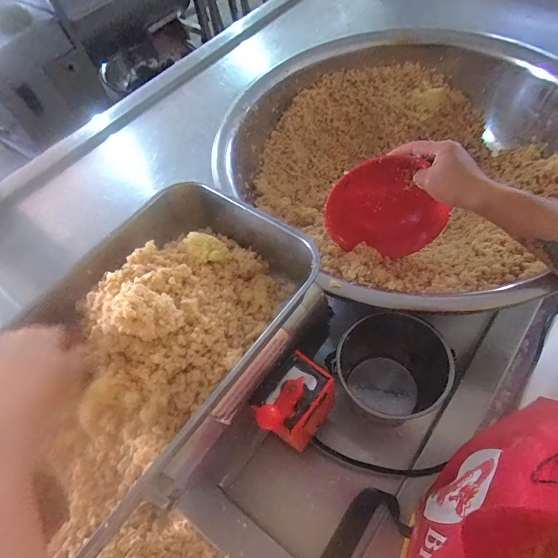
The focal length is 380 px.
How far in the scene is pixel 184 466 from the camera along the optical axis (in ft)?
1.168

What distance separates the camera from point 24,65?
1.706m

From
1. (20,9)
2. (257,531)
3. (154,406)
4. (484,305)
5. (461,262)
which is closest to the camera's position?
(154,406)

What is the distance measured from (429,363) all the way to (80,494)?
46.7 centimetres

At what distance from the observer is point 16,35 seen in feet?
5.378

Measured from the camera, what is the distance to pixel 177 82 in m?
1.226

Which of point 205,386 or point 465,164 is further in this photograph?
point 465,164

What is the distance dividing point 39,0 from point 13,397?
203.1 centimetres

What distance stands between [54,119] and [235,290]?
6.513ft

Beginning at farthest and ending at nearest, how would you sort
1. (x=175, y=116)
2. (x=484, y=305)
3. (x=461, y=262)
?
(x=175, y=116) > (x=461, y=262) > (x=484, y=305)

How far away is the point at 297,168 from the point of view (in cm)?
74.9

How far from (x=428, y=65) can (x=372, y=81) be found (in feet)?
0.382

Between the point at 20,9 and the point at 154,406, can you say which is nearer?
the point at 154,406

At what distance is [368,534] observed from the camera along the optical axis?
0.451 m

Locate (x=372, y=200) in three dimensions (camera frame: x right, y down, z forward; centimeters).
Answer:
(14.1, -11.7, 56.4)

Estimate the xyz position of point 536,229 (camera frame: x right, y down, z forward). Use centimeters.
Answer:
(28.6, -5.5, 40.6)

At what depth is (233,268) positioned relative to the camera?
1.288 ft

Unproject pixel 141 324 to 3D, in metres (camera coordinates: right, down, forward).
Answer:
(-0.107, 0.036, 0.299)

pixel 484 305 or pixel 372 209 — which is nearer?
pixel 484 305

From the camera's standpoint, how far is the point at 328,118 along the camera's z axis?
779 millimetres

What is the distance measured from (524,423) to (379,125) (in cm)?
63.7

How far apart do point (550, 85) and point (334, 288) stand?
21.16 inches

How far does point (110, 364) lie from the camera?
12.55 inches
